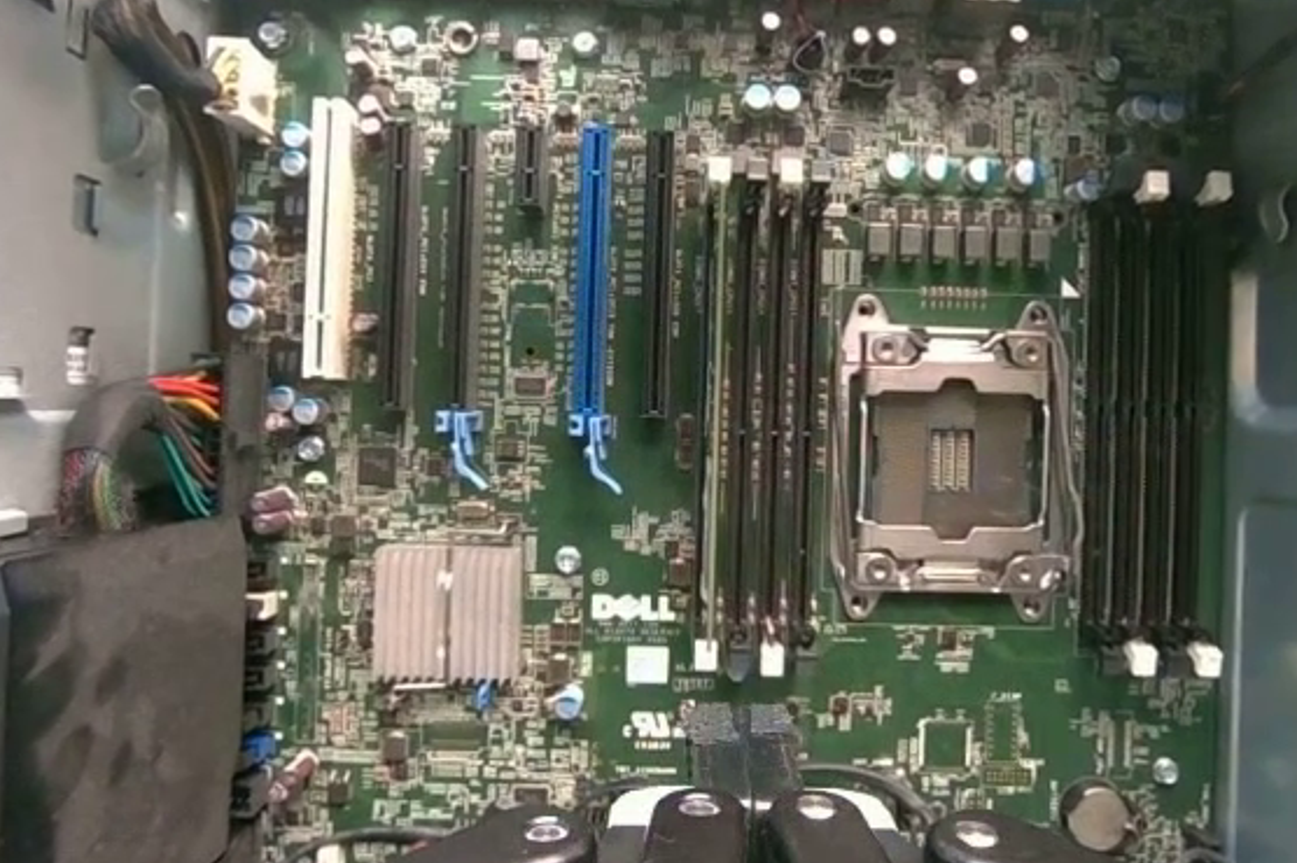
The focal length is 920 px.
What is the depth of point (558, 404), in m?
0.29
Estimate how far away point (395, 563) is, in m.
0.28
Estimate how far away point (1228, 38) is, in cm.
30.2
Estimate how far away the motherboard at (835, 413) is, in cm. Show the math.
True size ≈ 30.3 cm
Edges: (269, 403), (1216, 420)
Apparent size = √((1216 − 269)² + (420 − 403)²) = 947 px
Depth = focal length × true size ÷ apparent size = 920 × 30.3 ÷ 947 = 29.4 cm
